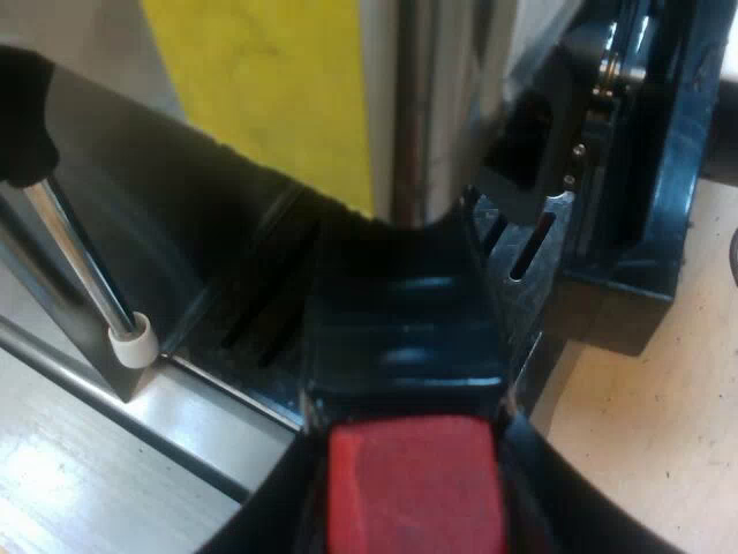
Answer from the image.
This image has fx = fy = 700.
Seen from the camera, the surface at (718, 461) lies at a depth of 288mm.
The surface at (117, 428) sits 243mm from the camera.
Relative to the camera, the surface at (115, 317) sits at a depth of 204mm.
